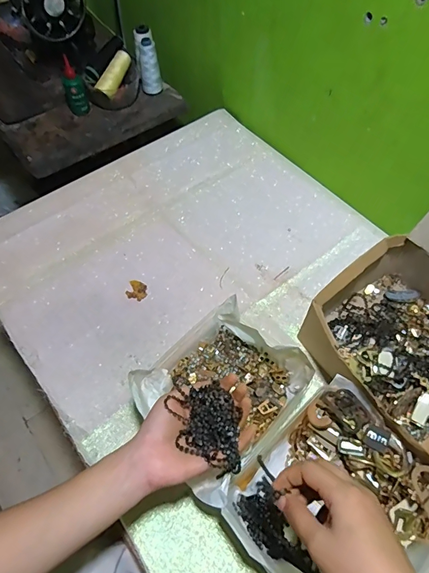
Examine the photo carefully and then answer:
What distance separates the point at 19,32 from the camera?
99.9cm

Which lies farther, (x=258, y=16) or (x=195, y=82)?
(x=195, y=82)

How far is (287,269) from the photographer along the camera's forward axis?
661mm

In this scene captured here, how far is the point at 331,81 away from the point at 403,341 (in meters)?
0.412

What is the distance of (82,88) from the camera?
2.725 feet

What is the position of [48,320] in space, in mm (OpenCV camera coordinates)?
(-259, 53, 615)

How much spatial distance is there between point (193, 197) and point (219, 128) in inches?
7.63

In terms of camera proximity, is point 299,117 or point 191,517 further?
point 299,117

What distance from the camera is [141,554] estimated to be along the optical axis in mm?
452

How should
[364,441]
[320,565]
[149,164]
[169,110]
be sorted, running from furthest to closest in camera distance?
[169,110] > [149,164] > [364,441] > [320,565]

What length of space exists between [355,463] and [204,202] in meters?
0.491

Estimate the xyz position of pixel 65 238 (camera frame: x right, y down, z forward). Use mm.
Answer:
(-261, -83, 692)

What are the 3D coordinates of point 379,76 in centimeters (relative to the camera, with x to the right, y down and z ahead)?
(23.1, -29.4, 55.3)

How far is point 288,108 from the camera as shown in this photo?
72.9 centimetres

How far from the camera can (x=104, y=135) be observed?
84.0 centimetres

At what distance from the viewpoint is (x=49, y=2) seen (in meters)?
0.770

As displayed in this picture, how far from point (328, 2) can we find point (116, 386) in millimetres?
613

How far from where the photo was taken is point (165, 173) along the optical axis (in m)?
0.765

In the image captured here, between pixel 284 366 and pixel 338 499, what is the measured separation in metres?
0.249

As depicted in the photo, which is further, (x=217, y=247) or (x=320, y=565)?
(x=217, y=247)

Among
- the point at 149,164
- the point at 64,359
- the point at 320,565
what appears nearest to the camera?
the point at 320,565

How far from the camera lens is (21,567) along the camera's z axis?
0.310 m

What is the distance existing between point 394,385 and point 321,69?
1.601ft
